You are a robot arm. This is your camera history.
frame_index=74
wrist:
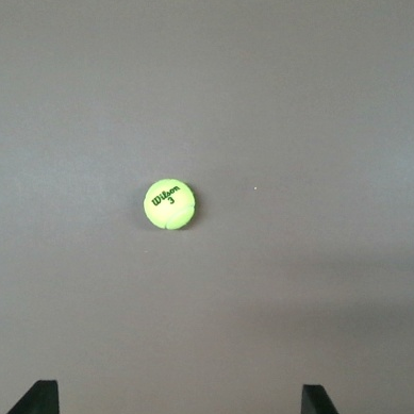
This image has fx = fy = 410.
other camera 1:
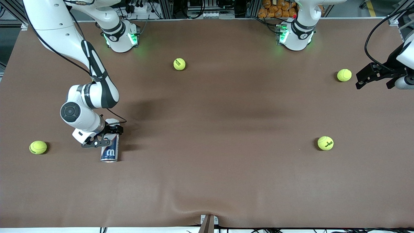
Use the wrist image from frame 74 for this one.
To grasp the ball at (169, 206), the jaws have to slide left.
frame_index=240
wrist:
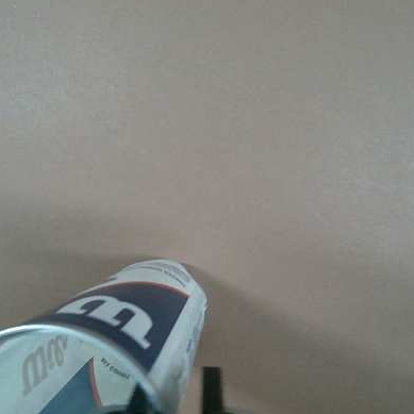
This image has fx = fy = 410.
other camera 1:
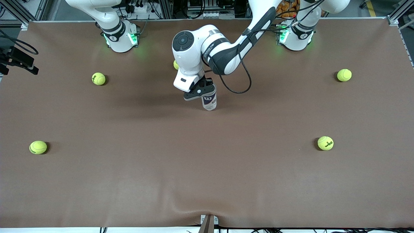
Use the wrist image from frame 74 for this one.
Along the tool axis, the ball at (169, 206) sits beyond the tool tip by 38 centimeters.
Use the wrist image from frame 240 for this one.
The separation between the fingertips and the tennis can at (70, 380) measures 8 centimeters.
